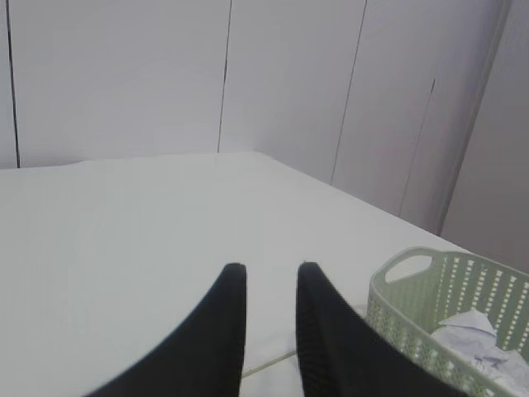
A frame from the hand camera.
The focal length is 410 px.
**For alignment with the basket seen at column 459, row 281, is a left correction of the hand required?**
no

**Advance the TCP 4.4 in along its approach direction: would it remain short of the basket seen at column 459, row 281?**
yes

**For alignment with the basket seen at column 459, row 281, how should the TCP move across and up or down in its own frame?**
6.8 in right, 5.6 in down

